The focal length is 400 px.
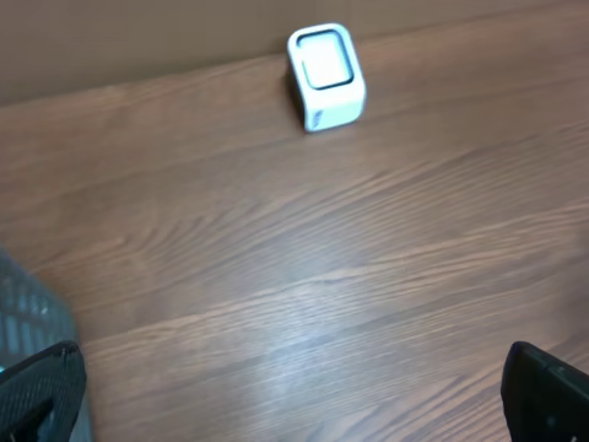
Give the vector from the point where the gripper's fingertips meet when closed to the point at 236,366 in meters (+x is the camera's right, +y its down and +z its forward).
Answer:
(-0.065, 0.135, 0.364)

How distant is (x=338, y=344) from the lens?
47.8cm

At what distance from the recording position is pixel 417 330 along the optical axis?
492mm

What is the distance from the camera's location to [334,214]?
54.7 centimetres

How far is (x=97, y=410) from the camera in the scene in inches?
16.93

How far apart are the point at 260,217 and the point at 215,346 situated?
0.571 feet

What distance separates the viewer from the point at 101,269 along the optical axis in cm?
49.2

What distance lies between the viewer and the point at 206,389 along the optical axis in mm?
447

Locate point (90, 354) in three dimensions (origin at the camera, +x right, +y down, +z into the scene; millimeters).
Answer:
(-236, 154, 452)

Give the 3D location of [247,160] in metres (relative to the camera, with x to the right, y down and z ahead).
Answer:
(-0.068, -0.087, 0.571)

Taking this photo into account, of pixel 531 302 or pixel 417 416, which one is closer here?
pixel 417 416

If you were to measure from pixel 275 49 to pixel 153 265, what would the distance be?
400 millimetres

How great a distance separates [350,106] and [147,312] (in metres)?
0.39

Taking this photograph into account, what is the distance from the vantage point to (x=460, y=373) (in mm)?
475

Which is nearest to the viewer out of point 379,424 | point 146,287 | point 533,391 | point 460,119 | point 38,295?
point 533,391

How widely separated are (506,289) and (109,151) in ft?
1.88

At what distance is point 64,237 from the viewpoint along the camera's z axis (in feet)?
1.66

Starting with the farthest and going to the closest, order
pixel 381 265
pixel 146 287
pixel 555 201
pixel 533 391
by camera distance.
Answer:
pixel 555 201 > pixel 381 265 > pixel 146 287 > pixel 533 391

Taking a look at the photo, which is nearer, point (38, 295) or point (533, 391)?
point (533, 391)

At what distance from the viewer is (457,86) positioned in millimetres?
656

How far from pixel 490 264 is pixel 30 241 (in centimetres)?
60.1

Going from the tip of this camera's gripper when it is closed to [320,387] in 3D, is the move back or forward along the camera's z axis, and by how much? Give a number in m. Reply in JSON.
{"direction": "forward", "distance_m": 0.362}

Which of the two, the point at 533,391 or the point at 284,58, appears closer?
the point at 533,391

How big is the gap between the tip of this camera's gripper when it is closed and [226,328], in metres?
0.40

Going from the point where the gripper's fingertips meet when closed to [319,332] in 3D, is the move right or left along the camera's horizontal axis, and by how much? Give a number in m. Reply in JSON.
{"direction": "right", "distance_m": 0.033}

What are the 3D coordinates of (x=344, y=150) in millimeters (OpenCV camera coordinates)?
(73, -104, 590)

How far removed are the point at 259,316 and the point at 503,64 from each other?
0.59 meters
